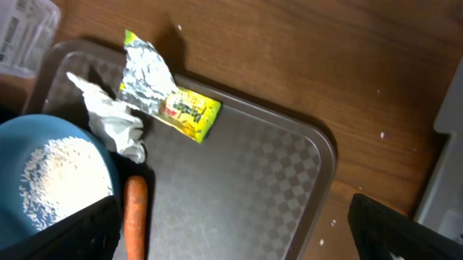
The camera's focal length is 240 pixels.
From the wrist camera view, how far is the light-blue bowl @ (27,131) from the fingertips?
About 333 millimeters
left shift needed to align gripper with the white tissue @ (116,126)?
Yes
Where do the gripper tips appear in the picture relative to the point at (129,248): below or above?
Above
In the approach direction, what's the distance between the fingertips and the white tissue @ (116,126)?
About 190 millimeters
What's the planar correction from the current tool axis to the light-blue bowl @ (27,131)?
262 millimeters left / 56 millimeters down
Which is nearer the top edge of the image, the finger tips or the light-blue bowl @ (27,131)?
The light-blue bowl @ (27,131)
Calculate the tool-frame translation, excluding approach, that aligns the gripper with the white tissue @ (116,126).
140 millimeters left / 46 millimeters down
